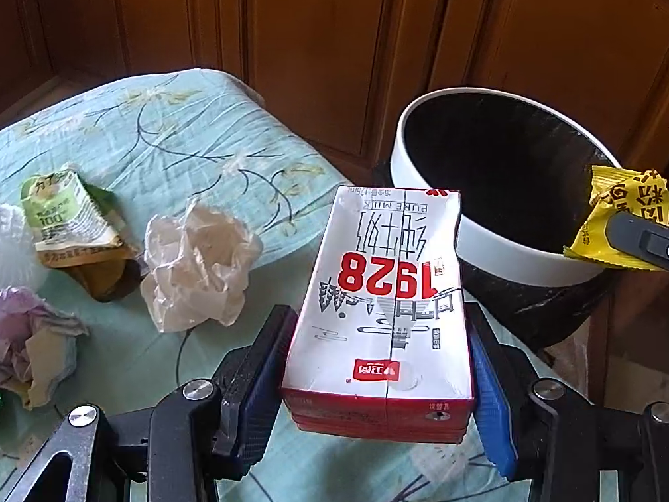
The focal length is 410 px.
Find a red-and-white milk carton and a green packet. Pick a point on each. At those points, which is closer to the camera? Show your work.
Red-and-white milk carton: pixel (386, 298), depth ≈ 11.1 cm
Green packet: pixel (67, 218), depth ≈ 19.5 cm
Depths: 11.1 < 19.5
Closer: red-and-white milk carton
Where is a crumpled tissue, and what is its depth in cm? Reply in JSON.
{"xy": [200, 264], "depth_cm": 17.7}
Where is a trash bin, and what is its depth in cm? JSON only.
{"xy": [525, 264], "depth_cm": 22.9}
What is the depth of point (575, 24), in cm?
50.8
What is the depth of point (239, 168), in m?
0.282
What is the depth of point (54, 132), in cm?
29.0
